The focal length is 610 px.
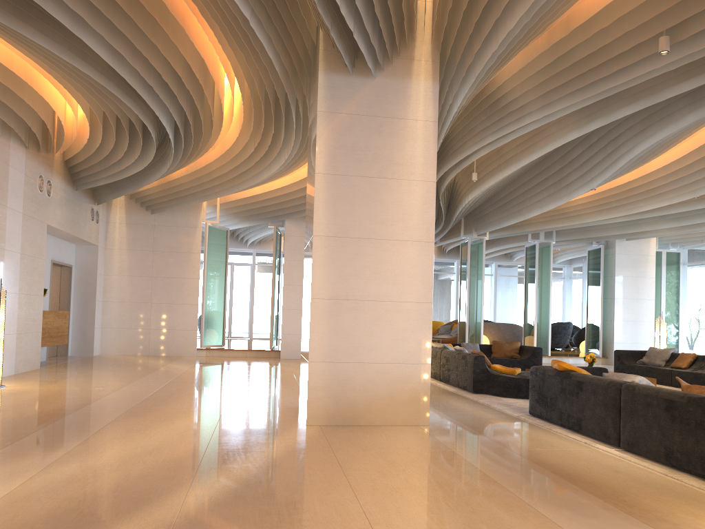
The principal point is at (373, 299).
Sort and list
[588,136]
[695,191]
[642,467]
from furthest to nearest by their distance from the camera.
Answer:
[695,191] > [588,136] > [642,467]

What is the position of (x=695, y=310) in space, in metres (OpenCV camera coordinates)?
(9.34, 0.31, 17.72)

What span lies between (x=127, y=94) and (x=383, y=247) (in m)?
3.65

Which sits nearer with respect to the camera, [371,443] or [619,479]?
[619,479]

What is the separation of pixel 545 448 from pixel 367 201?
9.49 feet

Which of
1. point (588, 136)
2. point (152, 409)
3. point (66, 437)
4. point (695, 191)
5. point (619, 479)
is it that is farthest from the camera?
point (695, 191)

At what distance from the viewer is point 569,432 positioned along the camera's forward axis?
6012 millimetres

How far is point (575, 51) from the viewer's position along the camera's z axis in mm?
6217

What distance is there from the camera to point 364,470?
4.30 metres

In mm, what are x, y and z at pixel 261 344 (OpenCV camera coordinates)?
(-3476, 1369, 18884)

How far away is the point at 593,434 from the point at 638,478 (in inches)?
53.0

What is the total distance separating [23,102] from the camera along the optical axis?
341 inches

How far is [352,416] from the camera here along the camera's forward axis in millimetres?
6081

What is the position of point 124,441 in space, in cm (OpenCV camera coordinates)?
(-205, 116, 501)

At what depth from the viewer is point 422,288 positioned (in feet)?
20.5

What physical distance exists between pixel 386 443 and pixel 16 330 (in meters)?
7.48

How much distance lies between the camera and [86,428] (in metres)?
5.52

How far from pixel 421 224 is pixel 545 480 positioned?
2.97 metres

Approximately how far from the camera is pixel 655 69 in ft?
19.4

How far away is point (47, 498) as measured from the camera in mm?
3431

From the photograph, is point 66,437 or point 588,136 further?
point 588,136

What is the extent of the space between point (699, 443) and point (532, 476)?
119 centimetres
